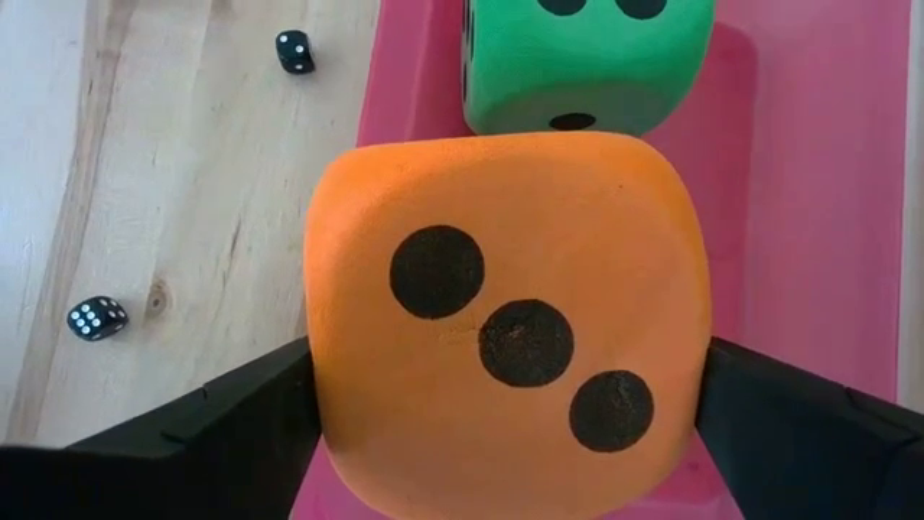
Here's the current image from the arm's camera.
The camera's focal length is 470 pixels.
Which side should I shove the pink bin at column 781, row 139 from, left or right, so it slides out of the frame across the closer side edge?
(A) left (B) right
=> A
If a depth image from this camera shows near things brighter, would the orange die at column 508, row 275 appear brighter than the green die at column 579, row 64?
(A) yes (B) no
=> A
